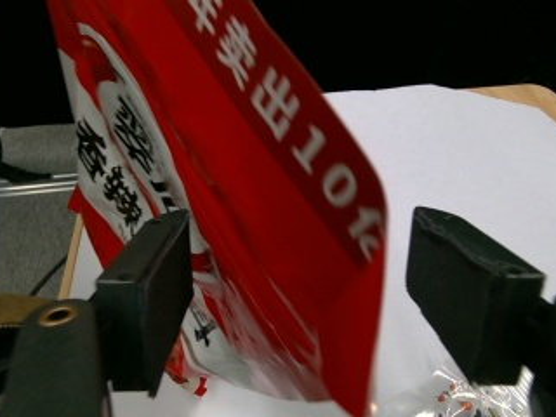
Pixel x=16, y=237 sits 1118 mm from the camera.
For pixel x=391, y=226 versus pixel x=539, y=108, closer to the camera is pixel x=391, y=226.
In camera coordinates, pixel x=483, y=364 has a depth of 74 mm.
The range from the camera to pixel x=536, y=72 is 1268 mm.
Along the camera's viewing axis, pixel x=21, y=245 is 1097 mm out.
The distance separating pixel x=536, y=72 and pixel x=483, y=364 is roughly 1526 mm.
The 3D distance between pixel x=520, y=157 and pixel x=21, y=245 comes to 1243 mm.
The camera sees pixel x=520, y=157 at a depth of 391 mm.
